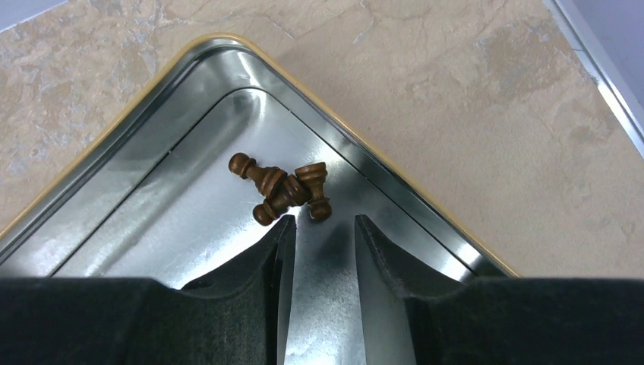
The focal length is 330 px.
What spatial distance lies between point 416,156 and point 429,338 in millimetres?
140

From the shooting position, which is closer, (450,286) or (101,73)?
(450,286)

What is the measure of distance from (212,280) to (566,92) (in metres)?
0.211

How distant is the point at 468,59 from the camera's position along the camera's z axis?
0.186 metres

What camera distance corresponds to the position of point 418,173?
178 millimetres

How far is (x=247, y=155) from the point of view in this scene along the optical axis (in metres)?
0.165

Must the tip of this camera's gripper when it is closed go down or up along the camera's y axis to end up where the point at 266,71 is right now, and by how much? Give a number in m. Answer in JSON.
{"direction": "up", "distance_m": 0.063}

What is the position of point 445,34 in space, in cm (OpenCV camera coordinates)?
(6.7, -8.8, 18.7)

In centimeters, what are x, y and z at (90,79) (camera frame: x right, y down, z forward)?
(-12.9, -5.9, 17.6)

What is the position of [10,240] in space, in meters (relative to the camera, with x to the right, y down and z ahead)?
(-0.115, 0.019, 0.118)

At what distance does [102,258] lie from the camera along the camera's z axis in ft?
0.537

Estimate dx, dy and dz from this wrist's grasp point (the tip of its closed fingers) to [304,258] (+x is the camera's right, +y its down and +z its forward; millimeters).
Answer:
(-11, 21, 19)

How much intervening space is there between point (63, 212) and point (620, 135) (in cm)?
28.1

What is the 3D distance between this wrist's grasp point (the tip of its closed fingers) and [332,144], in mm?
43

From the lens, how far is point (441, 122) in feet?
0.595

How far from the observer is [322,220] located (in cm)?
16.5

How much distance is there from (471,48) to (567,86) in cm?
6.0

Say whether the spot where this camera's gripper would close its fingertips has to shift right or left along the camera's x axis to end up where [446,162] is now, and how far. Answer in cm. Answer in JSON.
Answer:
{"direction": "right", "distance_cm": 6.6}

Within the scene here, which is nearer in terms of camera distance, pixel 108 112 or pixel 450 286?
pixel 450 286

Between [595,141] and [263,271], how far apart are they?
20.1 centimetres

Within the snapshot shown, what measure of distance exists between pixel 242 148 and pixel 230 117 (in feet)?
0.058

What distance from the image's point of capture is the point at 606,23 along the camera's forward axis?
0.687ft

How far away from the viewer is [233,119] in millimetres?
173

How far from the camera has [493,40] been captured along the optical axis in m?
0.188

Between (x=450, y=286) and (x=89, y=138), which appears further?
(x=89, y=138)
